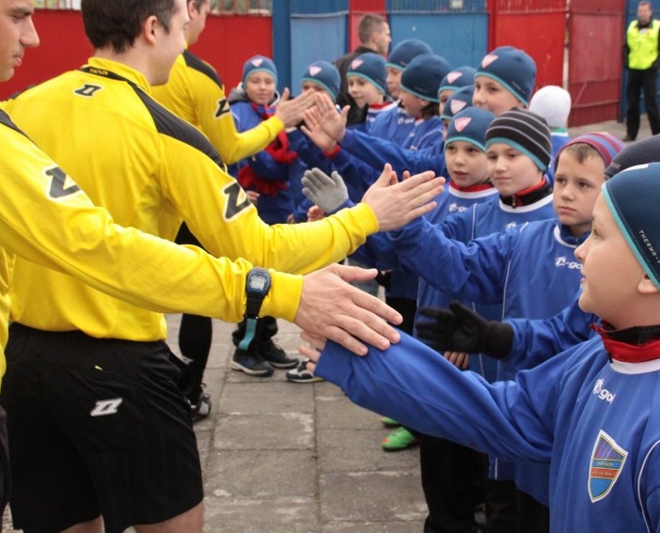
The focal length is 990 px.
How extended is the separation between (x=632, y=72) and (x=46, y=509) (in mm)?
15793

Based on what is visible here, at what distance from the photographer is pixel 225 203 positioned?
2.95 metres

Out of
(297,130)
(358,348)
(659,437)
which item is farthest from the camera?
(297,130)

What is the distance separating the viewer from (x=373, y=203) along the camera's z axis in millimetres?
3070

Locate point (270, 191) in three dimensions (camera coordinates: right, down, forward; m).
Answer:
(-0.43, -0.54, 7.12)

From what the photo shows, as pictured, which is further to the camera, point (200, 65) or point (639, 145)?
point (200, 65)

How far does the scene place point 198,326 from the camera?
5.60 meters

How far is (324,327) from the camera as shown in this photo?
8.11 feet

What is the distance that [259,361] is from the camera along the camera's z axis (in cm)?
683

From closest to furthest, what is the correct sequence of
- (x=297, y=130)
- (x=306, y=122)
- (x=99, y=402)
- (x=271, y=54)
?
(x=99, y=402) → (x=306, y=122) → (x=297, y=130) → (x=271, y=54)

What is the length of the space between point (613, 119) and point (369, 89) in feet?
44.8

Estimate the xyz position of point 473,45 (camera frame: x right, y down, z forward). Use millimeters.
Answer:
(2341, -3609, 16147)

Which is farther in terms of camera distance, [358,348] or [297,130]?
[297,130]

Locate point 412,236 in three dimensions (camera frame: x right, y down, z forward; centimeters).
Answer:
(31, -11, 366)

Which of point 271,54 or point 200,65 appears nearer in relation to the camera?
point 200,65

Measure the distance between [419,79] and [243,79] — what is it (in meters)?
1.67

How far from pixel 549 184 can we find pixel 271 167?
3.06m

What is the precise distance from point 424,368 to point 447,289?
52.2 inches

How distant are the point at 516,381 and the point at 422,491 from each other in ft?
8.25

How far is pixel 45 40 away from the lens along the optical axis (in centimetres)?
1258

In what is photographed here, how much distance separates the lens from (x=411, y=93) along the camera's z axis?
6.53m

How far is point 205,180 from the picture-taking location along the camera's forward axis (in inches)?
115

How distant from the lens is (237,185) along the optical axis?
118 inches
